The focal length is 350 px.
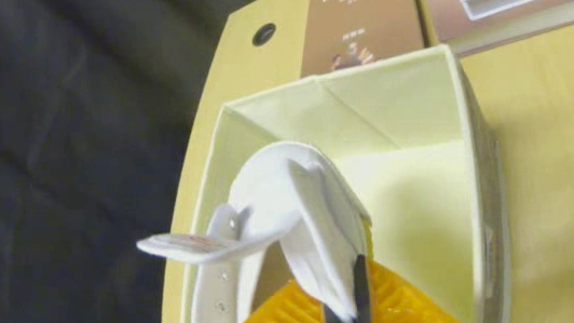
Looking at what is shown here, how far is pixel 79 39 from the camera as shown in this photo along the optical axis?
67.7 cm

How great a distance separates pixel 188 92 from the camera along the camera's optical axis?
89.5cm

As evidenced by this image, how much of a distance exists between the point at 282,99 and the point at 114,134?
608 millimetres

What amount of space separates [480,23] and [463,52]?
4.5 cm

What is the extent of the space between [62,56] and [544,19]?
2.858 feet

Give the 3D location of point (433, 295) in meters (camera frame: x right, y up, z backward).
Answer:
(0.121, -0.139, -0.272)

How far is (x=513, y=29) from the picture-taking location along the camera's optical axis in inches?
11.56

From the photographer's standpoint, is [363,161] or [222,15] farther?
[222,15]

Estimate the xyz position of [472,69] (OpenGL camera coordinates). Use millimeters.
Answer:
(199, 113, -334)

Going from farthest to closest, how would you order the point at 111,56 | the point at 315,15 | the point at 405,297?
the point at 111,56
the point at 315,15
the point at 405,297

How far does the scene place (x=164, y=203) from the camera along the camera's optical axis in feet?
2.644

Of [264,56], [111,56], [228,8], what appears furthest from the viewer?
[228,8]

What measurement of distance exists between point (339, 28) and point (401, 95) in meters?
0.256

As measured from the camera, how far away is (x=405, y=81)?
0.714 feet

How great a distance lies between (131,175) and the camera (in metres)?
0.756

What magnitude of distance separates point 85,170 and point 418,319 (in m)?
0.745

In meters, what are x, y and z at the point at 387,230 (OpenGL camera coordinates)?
(0.093, -0.077, -0.321)

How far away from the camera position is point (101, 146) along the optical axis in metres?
0.710

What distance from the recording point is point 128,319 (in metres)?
0.665

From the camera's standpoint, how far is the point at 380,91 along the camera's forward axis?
23.6cm

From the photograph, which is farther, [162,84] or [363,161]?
[162,84]

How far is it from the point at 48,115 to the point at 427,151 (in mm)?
712
